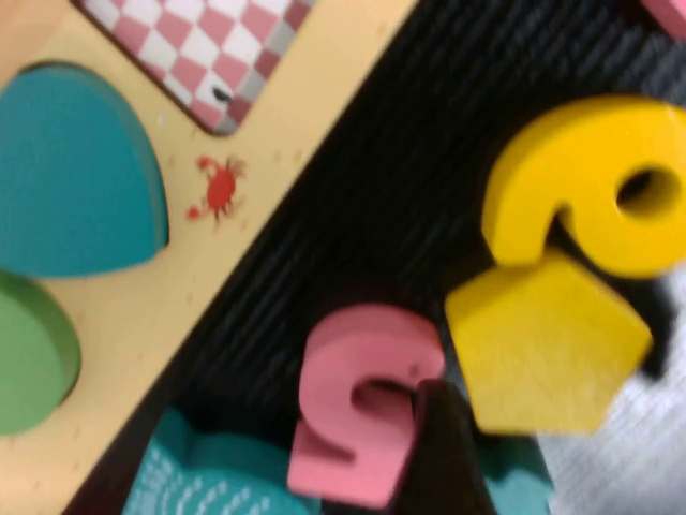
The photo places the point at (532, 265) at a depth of 11.3 cm.
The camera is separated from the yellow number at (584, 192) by 10.5 cm.
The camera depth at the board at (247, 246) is 11.6 cm.
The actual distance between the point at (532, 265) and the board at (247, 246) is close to 5.0 cm.
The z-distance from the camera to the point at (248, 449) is 13.4 cm.
